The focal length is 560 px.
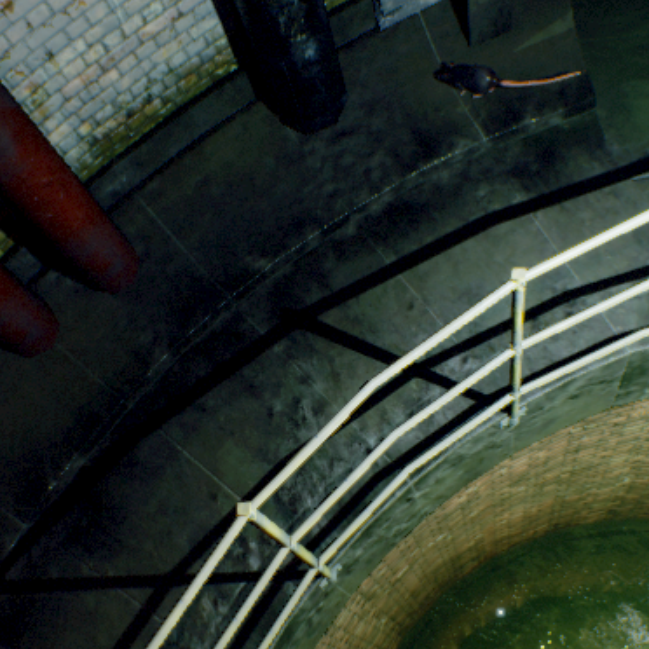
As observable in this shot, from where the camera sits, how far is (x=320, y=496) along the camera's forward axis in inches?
129

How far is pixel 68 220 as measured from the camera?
3.99 m

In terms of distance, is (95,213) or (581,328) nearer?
(581,328)

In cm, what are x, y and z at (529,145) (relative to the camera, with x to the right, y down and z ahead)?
(148, -125, 448)

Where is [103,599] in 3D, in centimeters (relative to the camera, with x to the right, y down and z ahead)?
(-141, 176, 324)

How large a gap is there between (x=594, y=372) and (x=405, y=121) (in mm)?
2528

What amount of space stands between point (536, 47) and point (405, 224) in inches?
67.9

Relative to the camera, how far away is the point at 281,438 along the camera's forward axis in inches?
141

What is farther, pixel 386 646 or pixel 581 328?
pixel 386 646

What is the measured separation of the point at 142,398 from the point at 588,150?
3.65 meters

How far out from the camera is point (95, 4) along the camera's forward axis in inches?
163

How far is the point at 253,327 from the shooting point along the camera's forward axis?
4.21m

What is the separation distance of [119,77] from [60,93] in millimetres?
459

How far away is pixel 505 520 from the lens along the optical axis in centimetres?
627

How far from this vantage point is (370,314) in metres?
3.98

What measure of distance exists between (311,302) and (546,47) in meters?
2.66

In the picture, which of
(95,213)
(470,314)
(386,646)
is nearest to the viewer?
(470,314)

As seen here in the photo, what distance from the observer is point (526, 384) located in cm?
310

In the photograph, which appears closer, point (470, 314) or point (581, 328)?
point (470, 314)

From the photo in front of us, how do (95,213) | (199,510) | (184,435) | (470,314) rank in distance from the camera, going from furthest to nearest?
(95,213) → (184,435) → (199,510) → (470,314)

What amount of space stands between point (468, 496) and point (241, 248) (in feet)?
9.87

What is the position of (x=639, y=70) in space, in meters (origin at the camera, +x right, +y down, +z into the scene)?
(2.31, -1.81, 4.69)

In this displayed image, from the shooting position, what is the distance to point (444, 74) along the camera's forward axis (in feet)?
15.5
